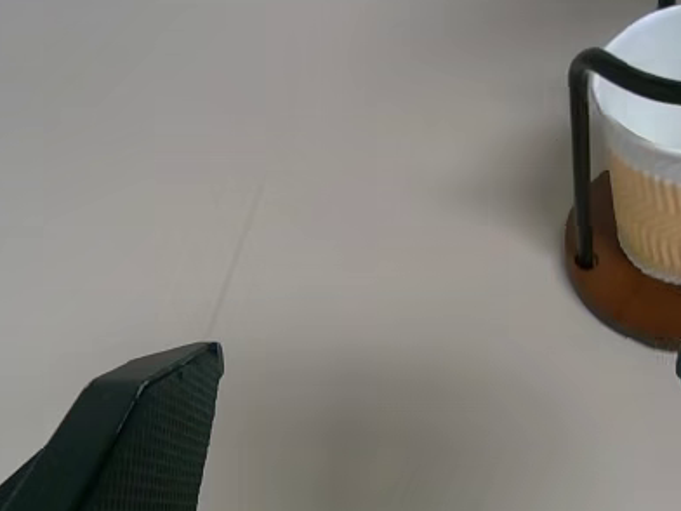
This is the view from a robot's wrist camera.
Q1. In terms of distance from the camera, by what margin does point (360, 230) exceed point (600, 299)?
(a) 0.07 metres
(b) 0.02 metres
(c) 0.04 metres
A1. (a) 0.07 metres

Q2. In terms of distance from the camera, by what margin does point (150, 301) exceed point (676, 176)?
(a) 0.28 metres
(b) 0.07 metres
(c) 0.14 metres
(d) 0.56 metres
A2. (c) 0.14 metres

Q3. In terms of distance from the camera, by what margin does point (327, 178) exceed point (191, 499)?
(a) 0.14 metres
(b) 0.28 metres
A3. (b) 0.28 metres

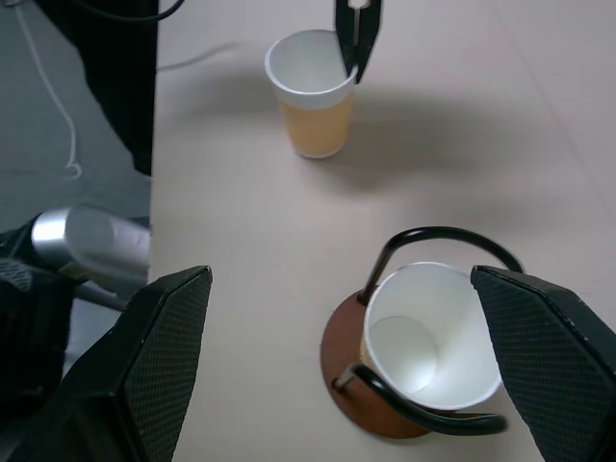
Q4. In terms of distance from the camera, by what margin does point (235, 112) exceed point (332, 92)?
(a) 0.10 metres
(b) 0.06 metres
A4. (a) 0.10 metres

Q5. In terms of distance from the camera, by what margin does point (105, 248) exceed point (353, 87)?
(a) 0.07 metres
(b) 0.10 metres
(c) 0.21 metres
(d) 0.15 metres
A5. (d) 0.15 metres

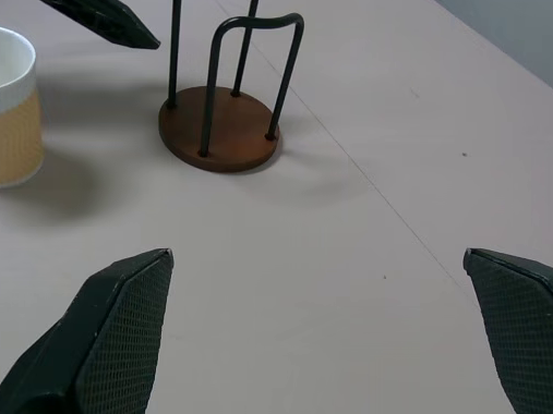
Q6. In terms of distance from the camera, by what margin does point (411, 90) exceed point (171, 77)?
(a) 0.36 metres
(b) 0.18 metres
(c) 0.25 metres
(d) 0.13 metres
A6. (d) 0.13 metres

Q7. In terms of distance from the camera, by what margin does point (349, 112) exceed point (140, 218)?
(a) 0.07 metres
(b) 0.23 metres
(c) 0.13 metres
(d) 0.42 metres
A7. (c) 0.13 metres

